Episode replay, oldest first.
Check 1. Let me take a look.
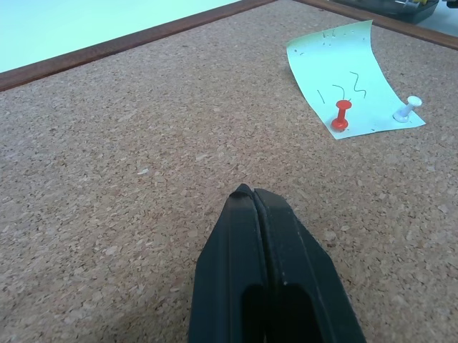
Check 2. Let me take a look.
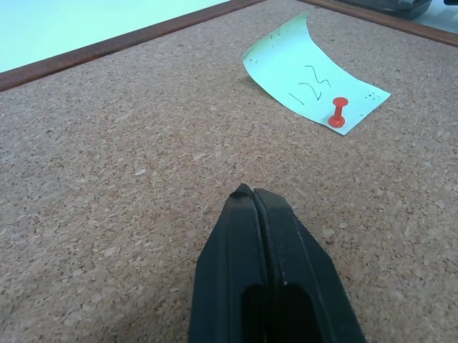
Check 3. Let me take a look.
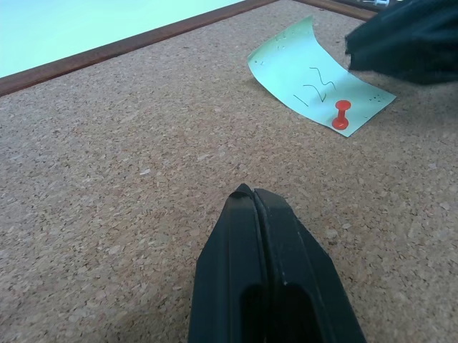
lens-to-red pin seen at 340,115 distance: 134 mm
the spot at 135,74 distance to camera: 174 mm
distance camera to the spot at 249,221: 75 mm
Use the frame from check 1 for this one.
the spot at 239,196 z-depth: 92 mm
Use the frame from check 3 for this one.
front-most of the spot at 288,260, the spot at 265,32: the spot at 288,260
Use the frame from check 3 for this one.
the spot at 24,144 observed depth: 131 mm
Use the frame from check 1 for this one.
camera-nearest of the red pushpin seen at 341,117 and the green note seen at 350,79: the red pushpin
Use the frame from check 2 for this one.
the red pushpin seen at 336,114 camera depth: 134 mm
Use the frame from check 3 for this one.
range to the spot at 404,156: 126 mm
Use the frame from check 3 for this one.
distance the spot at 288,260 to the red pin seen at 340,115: 94 mm
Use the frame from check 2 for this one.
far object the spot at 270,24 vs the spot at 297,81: the spot at 270,24
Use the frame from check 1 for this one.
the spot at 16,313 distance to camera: 81 mm
